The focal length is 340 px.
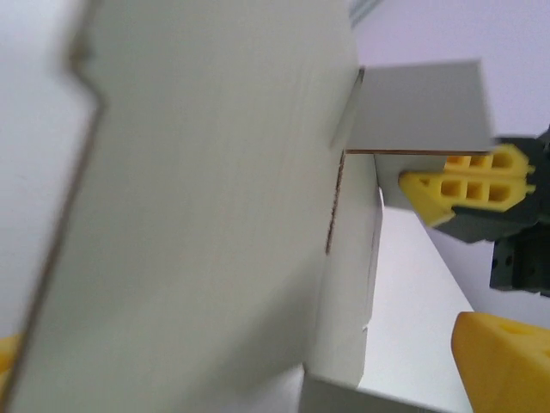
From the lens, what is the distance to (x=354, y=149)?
13.4 cm

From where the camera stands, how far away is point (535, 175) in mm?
162

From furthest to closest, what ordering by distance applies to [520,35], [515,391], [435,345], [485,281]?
[485,281] → [520,35] → [435,345] → [515,391]

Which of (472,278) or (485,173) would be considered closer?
(485,173)

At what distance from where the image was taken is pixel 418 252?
2.141ft

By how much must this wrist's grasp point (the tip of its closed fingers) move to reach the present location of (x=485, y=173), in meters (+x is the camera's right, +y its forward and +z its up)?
(0.104, 0.072, 0.051)

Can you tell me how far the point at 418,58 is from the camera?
70.5 centimetres

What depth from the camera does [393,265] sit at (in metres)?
0.537

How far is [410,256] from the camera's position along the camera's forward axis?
2.001 feet

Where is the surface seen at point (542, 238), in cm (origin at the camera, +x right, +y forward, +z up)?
(14.0, 17.2, -1.7)

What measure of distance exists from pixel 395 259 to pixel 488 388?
50.2 cm

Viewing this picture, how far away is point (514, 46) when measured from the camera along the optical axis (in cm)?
61.3

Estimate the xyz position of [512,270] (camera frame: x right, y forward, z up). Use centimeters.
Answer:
(13.6, 18.8, -3.6)

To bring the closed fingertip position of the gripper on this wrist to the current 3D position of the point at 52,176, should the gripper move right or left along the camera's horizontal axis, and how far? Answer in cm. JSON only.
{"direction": "left", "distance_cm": 14.1}

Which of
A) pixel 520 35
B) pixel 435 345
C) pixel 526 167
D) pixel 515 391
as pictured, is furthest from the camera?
pixel 520 35

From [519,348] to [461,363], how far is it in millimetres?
24

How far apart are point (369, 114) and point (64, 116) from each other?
0.216m

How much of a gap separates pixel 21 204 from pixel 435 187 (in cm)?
22.9

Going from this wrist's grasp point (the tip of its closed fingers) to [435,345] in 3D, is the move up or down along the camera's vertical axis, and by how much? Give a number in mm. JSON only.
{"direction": "down", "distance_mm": 175}

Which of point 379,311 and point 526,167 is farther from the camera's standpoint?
point 379,311

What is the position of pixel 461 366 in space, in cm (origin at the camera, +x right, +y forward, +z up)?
(5.1, 9.0, -4.3)

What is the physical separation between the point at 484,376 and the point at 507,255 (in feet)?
0.460

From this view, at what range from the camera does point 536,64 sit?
595 mm

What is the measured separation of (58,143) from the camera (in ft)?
0.742

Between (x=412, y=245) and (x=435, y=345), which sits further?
(x=412, y=245)

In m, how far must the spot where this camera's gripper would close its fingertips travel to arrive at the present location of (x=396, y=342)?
0.392

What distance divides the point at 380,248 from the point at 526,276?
353 millimetres
